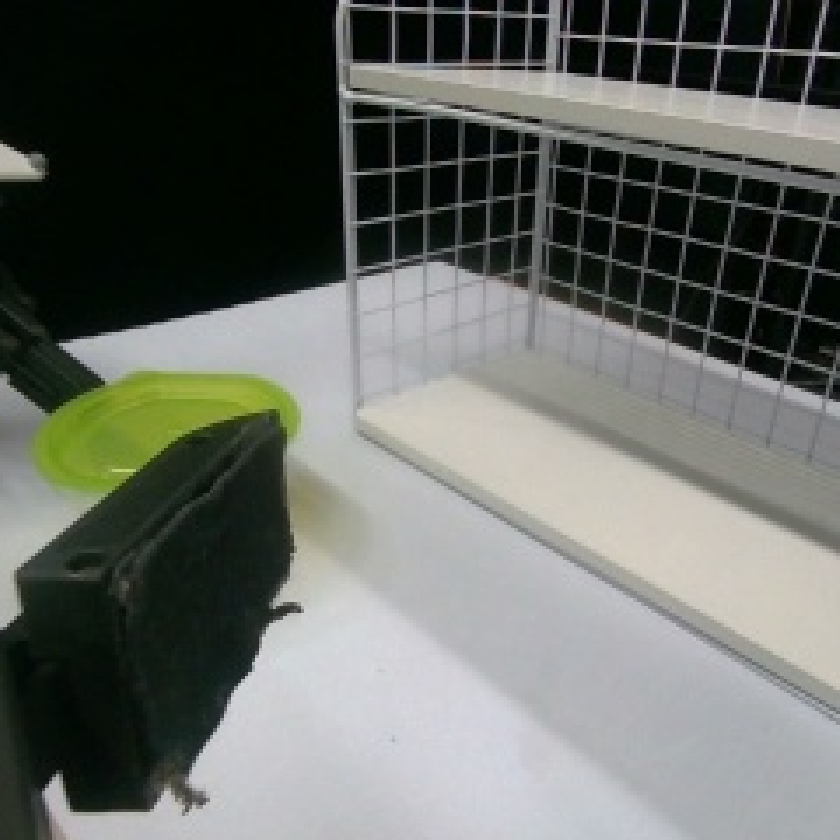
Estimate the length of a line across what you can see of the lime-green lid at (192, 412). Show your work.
Actual span ≈ 10.5 cm
Endpoints: (37, 459), (282, 385)
Span in pixels = sqrt((282 - 37)^2 + (459 - 385)^2) = 256 px
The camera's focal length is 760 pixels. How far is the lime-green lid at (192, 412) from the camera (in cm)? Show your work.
Depth = focal length * actual span / span in pixels = 760 * 10.5 / 256 = 31.2 cm
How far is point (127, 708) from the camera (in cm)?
6.3
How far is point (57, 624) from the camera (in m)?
0.061
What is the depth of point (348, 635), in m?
0.308
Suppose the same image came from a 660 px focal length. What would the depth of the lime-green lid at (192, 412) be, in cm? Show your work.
Depth = focal length * actual span / span in pixels = 660 * 10.5 / 256 = 27.1 cm
